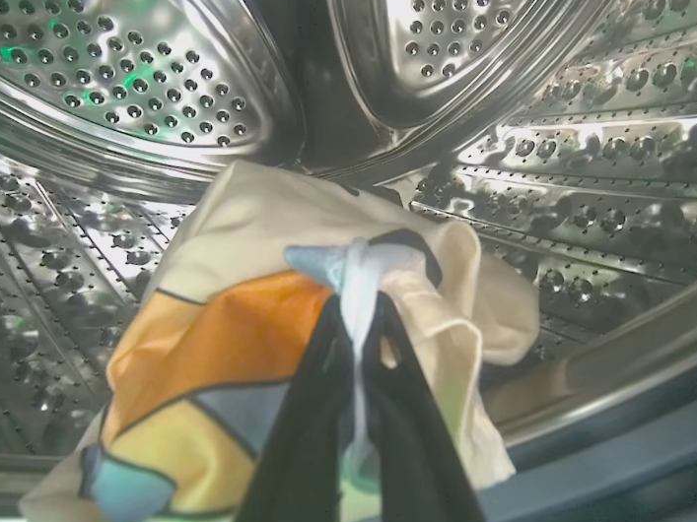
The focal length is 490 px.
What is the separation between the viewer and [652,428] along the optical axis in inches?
5.00

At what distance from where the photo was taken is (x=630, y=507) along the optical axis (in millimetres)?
121

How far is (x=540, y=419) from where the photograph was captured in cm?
14.6

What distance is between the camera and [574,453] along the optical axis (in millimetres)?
137

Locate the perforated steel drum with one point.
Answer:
[36, 23]

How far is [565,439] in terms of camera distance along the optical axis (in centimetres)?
14.0

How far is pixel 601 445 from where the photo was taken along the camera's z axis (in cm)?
13.3

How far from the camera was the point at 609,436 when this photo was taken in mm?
133

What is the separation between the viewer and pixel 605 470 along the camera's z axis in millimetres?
129
